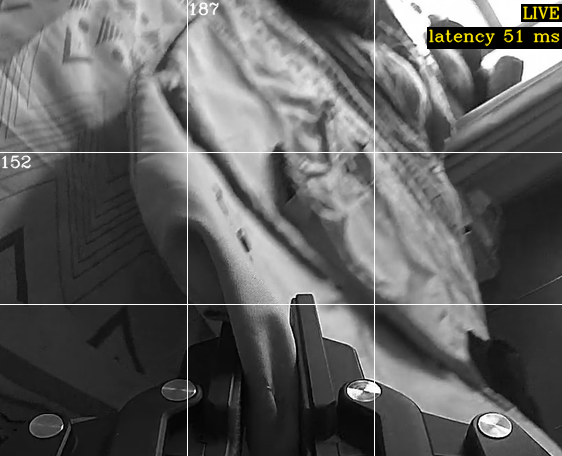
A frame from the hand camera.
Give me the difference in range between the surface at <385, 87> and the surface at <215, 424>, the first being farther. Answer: 112.7 cm
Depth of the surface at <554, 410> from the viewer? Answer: 145.7 cm
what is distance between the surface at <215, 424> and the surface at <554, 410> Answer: 198.1 cm
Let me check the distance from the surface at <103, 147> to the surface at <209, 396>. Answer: 26.7 cm
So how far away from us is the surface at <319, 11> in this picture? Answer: 96.7 cm
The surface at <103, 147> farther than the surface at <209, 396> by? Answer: 22.0 cm
